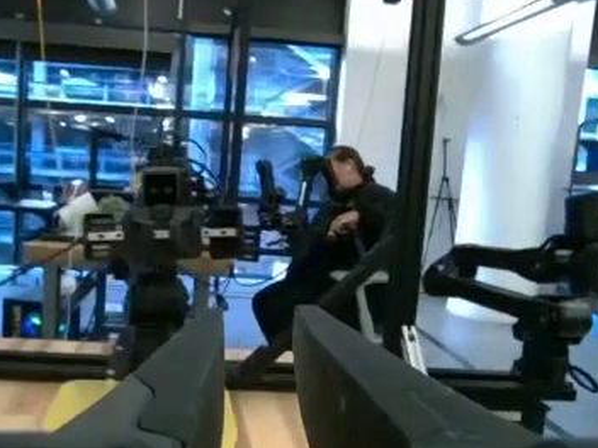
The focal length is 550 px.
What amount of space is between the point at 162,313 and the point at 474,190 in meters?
3.978

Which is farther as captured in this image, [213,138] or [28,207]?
[213,138]

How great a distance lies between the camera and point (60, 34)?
450.0 cm

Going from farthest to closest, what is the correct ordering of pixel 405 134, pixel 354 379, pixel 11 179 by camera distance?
pixel 11 179 → pixel 405 134 → pixel 354 379

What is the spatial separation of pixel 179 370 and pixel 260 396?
742 millimetres

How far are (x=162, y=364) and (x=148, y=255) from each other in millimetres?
551

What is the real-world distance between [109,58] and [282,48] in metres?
1.516

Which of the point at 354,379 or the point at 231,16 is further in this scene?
the point at 231,16

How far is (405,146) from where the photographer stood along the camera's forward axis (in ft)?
2.644

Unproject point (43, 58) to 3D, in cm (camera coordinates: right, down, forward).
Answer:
(-218.7, -142.6, 446.8)

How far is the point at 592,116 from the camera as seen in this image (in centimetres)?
511.8

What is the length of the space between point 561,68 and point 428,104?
153.52 inches

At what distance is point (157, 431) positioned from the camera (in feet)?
0.191

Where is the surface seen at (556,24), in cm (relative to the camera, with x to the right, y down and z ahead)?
(178.3, -140.2, 420.0)

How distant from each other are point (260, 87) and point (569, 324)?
4.313 m

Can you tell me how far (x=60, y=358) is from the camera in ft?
2.594

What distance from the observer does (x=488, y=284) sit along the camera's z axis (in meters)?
0.986

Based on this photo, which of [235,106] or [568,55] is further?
[235,106]

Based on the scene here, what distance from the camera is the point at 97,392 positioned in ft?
1.973

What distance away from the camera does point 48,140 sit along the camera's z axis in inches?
177.34

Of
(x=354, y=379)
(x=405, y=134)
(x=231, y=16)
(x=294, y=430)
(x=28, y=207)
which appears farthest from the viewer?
(x=231, y=16)

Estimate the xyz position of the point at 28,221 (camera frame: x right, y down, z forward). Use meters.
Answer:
(-2.304, -0.024, 4.404)

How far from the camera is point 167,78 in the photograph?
473.0cm
